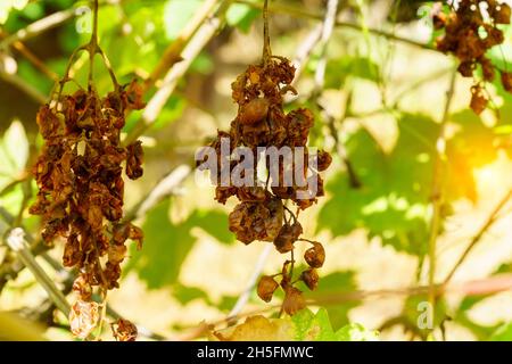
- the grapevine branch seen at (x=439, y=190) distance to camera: 40.9 in.
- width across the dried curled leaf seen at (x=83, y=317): 0.6 in.
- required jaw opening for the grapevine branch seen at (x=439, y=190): 0.3 in.
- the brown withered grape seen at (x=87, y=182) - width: 2.2 in.
